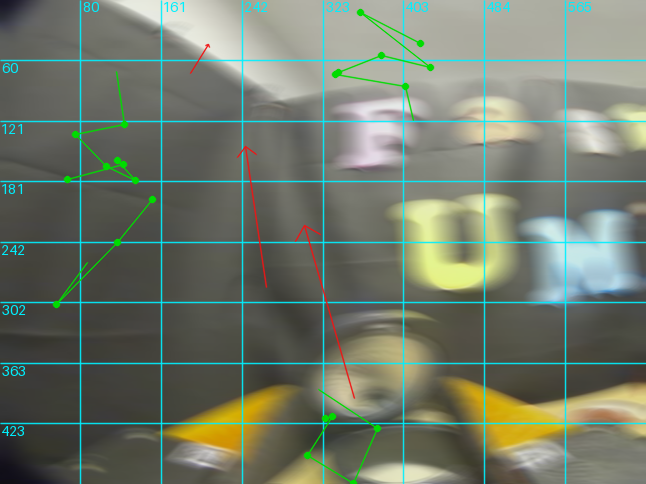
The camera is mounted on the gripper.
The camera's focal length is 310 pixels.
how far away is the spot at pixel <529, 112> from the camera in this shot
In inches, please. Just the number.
37.0
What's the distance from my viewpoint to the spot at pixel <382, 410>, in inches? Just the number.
19.0
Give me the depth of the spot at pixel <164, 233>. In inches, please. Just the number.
32.9
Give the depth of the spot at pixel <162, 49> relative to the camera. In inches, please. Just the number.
32.3
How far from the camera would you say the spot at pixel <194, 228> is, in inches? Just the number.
37.1
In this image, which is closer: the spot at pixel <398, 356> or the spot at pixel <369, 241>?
spot at pixel <398, 356>
